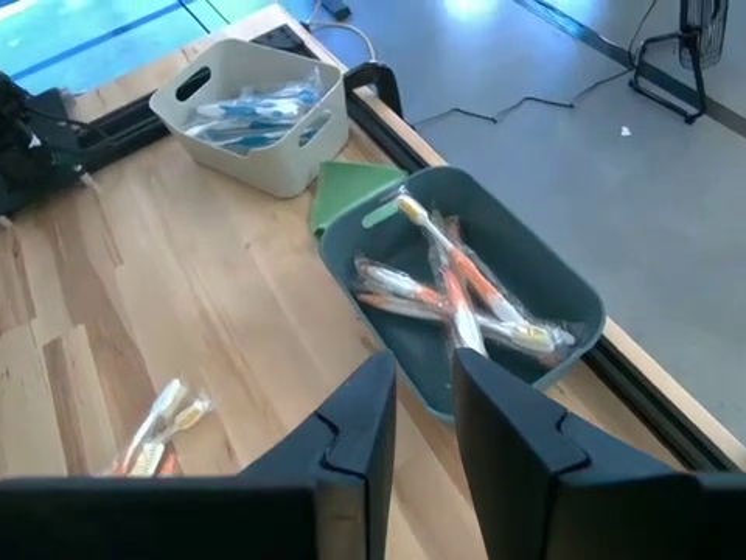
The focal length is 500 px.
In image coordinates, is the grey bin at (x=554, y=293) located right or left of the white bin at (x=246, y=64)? right
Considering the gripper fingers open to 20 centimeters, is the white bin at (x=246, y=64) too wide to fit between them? no
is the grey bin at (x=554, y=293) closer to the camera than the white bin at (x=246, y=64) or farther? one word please closer
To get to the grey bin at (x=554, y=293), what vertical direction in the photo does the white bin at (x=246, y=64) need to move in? down
